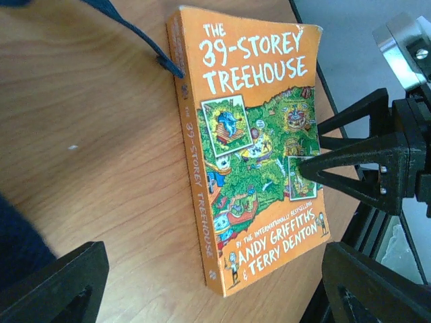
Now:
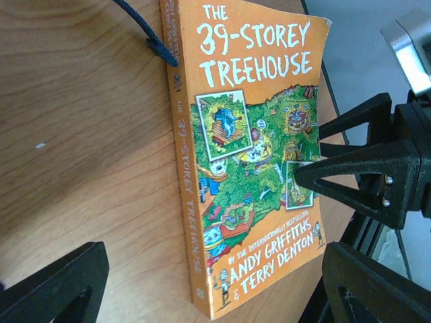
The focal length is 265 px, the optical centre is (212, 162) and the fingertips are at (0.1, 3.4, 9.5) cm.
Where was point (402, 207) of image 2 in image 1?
[397, 194]
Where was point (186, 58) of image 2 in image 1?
[191, 70]
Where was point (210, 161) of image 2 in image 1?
[216, 158]
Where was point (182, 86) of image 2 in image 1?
[189, 94]
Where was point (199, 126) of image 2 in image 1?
[205, 128]
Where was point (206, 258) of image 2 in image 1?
[216, 242]
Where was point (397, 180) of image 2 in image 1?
[391, 169]
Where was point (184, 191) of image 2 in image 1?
[194, 185]
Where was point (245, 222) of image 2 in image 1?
[249, 210]
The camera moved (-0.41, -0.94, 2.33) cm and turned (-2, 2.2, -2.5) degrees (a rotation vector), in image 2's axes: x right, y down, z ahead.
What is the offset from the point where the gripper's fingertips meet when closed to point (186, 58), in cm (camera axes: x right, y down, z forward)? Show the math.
Match in image 1: (191, 70)
Lens distortion: small
Corrected for the turn = (191, 70) rotated by (2, -2.2, 2.5) degrees = (185, 58)
Disparity in x = 185 - 186 = -1 px, too small to triangulate
Depth by eye: about 14.7 cm
Right of the camera = (x - centre x) * depth / focal length = (186 - 212) * 14.7 / 265 = -1.4 cm
Down from the camera = (y - centre y) * depth / focal length = (58 - 162) * 14.7 / 265 = -5.8 cm
Offset = (right, down, depth) - fingertips = (-1.4, -5.8, 14.7) - (0.1, 3.4, 9.5) = (-1.5, -9.2, 5.2) cm
Would closing now pinch that exact spot? no
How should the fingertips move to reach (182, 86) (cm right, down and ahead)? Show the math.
Match in image 1: (189, 94)
Lens distortion: small
Corrected for the turn = (189, 94) rotated by (2, -2.2, 2.5) degrees = (182, 83)
Disparity in y = 83 - 86 = -3 px, too small to triangulate
Depth by eye: about 15.1 cm
Right of the camera = (x - centre x) * depth / focal length = (182 - 212) * 15.1 / 265 = -1.7 cm
Down from the camera = (y - centre y) * depth / focal length = (86 - 162) * 15.1 / 265 = -4.3 cm
Offset = (right, down, depth) - fingertips = (-1.7, -4.3, 15.1) - (0.1, 3.4, 9.5) = (-1.8, -7.7, 5.6) cm
Would closing now pinch that exact spot? no
